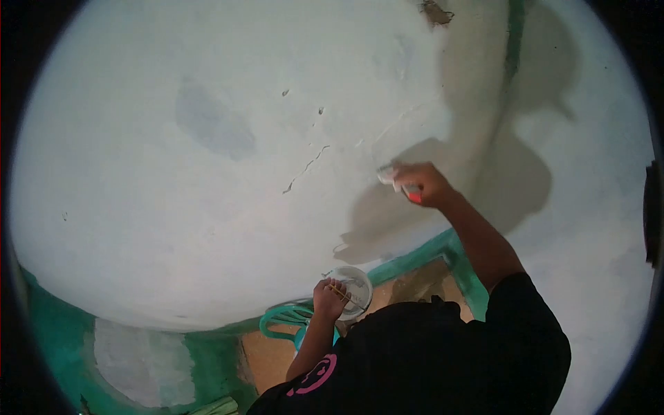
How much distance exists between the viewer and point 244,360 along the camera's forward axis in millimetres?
1822

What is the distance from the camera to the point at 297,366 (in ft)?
1.32

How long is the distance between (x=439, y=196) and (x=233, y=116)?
0.36 meters

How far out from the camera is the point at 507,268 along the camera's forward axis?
0.980 ft

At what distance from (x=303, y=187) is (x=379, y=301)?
1.57 meters

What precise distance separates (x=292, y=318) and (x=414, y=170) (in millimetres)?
1343

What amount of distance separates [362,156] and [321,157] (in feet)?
0.29

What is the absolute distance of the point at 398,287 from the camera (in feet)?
6.39

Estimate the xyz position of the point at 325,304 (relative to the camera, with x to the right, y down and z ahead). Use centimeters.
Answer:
(-2.7, 22.2, 49.2)

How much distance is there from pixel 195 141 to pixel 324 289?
454 millimetres

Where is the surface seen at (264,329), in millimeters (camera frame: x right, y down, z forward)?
(-485, 789, 1243)

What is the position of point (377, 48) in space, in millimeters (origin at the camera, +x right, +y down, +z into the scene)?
(62, -244, 238)

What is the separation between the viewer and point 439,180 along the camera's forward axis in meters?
0.36

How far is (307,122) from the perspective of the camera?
319 millimetres

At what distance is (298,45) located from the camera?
0.695ft

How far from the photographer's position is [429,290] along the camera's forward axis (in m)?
1.70

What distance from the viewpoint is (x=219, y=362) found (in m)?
1.54
